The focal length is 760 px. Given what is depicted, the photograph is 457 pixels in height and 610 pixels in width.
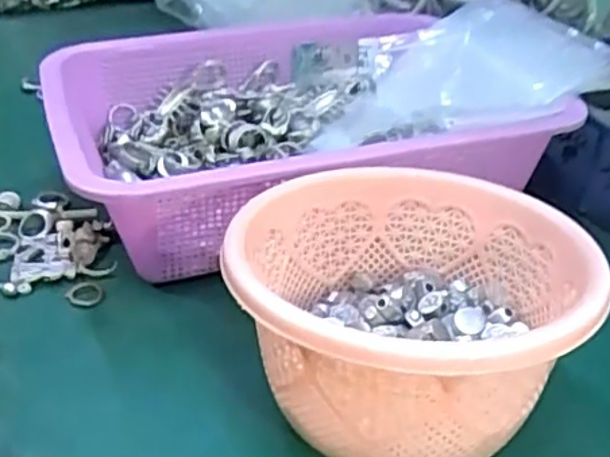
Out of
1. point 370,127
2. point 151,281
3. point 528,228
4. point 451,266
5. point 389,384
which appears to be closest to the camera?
point 389,384

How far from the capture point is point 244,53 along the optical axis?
1.817 feet

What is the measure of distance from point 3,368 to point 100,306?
64 mm

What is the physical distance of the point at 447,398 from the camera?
264 mm

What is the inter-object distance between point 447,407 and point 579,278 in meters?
0.081

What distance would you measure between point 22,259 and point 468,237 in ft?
0.840

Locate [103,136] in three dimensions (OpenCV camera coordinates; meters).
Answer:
(-0.138, -0.063, 0.521)

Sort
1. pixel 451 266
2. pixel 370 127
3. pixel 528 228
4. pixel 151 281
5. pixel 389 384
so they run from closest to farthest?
pixel 389 384
pixel 528 228
pixel 451 266
pixel 151 281
pixel 370 127

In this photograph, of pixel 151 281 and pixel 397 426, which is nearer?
pixel 397 426

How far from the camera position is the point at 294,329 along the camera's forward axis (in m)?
0.253

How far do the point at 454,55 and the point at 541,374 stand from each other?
1.031 feet

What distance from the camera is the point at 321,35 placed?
58.8cm

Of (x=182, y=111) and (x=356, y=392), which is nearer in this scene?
(x=356, y=392)

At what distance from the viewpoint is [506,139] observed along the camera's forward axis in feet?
1.377

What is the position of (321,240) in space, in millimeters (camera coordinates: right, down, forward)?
(8, 6, 370)

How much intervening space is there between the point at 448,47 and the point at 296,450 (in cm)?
33.8

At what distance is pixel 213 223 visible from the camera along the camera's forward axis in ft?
1.319

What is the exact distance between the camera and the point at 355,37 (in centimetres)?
59.2

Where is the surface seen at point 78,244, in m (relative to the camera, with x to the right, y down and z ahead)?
(-0.134, 0.010, 0.449)

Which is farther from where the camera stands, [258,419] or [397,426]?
[258,419]

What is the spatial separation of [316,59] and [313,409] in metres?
0.351

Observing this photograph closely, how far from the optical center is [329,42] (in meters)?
0.585

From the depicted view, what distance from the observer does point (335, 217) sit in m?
0.369
